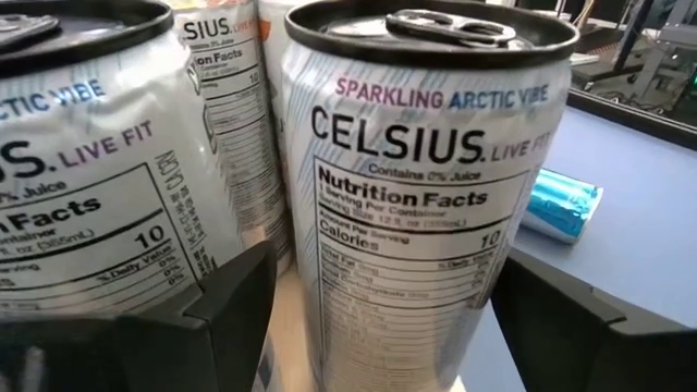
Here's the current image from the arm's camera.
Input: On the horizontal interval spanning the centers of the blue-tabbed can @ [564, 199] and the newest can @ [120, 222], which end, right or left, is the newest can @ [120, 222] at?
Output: Left
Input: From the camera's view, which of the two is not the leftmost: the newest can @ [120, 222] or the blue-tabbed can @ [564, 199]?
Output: The blue-tabbed can
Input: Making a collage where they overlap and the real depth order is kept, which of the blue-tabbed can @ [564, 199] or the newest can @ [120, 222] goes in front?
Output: The newest can
